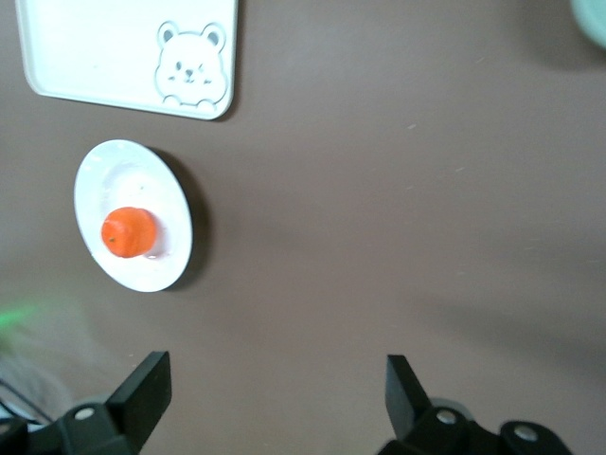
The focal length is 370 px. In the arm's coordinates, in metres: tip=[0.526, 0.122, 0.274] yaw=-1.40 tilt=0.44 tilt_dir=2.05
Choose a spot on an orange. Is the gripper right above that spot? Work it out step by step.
Orange: at (129, 229)
Spot straight below the gripper: (394, 225)
Offset right in the picture ≈ -0.354 m
Offset up in the picture ≈ -0.024 m
Picture right, in the arm's axes = (cos(yaw), sin(yaw)) = (cos(-1.40), sin(-1.40)) = (0.170, -0.985)
Picture up, in the arm's axes = (-sin(yaw), cos(yaw)) = (0.985, 0.170)
Move = offset right · picture right + offset up · picture up = -0.354 · (0.170, -0.985) + (-0.024) · (0.985, 0.170) = (-0.084, 0.345) m
New position = tip + move = (0.526, 0.122) + (-0.084, 0.345) = (0.442, 0.467) m
Length of the move = √((-0.084)² + 0.345²) = 0.355 m
Lined up (within 0.02 m)? 0.355 ≥ 0.02, so no
